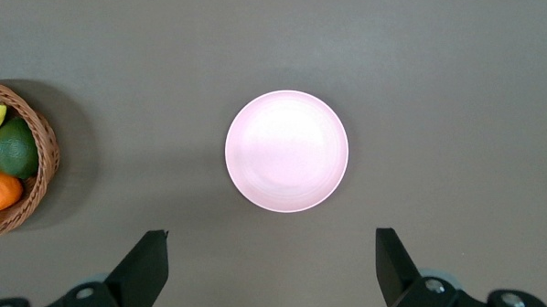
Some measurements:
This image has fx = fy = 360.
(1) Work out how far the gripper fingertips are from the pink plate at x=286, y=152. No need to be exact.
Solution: 42cm
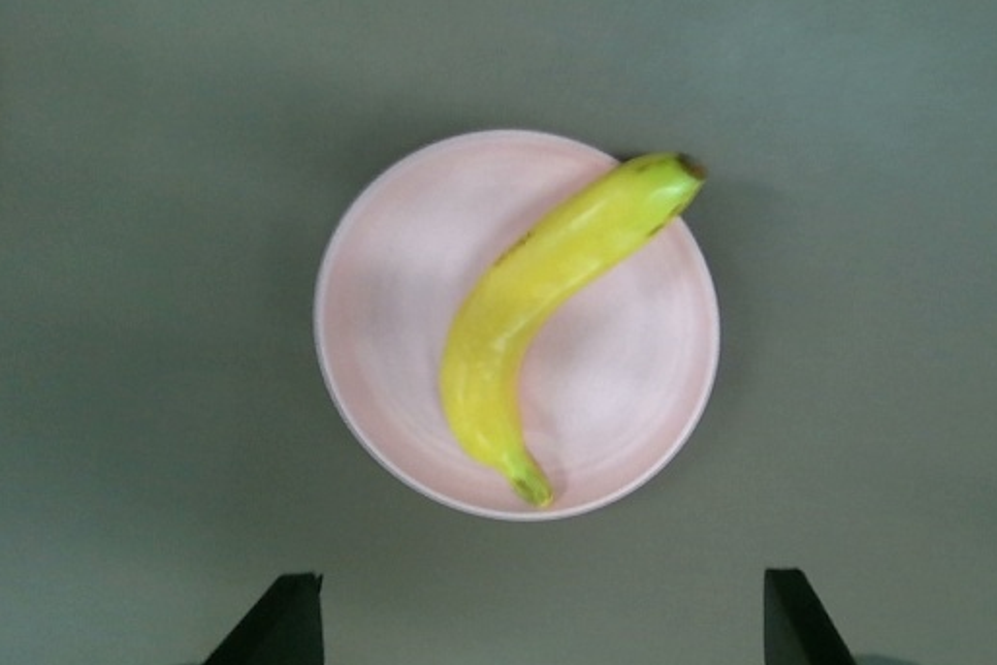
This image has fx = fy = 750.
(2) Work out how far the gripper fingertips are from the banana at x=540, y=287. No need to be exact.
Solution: 18cm
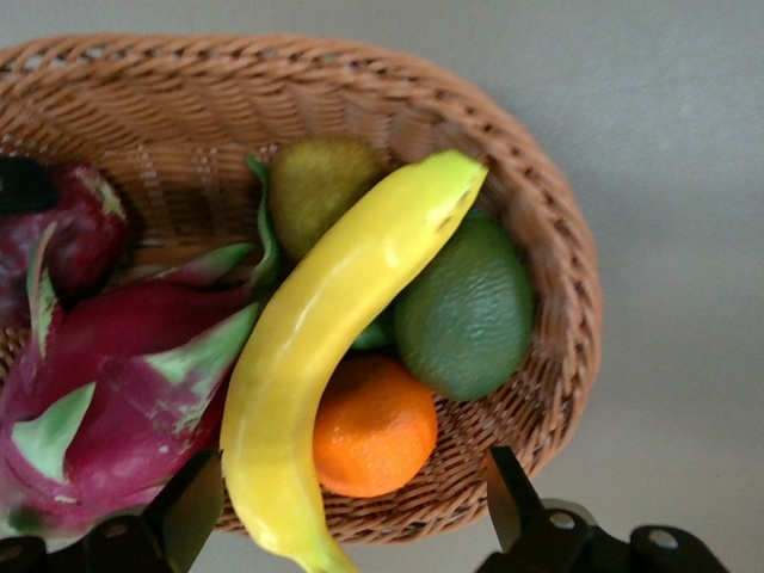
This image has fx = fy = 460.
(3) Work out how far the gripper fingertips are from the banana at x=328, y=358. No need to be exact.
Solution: 4cm
